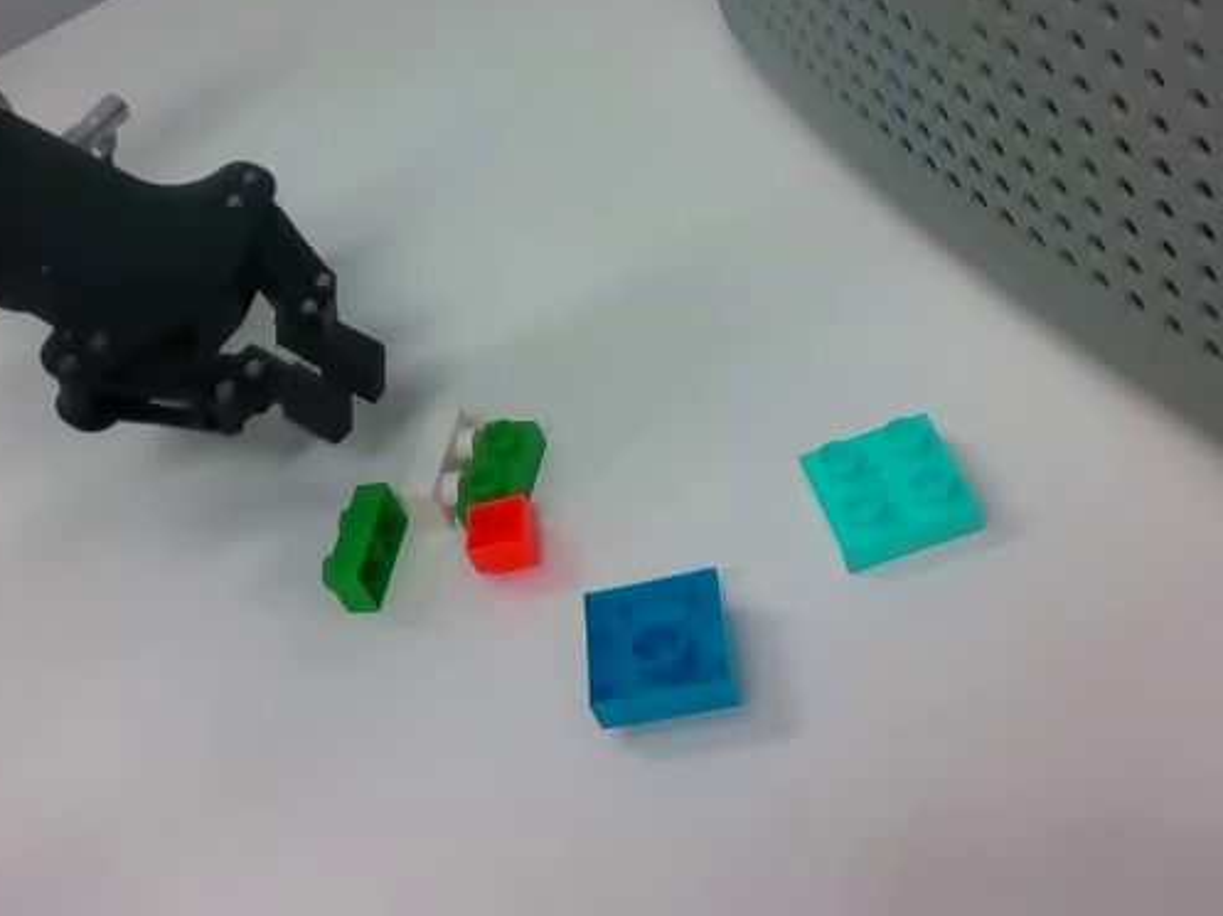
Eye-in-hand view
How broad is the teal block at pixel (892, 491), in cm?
Around 3.2 cm, I'd say.

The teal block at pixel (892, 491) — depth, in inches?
13.6 in or so.

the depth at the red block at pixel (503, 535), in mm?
377 mm from the camera.

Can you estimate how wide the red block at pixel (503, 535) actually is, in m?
0.018 m

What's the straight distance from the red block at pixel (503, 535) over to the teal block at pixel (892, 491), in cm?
9.5 cm

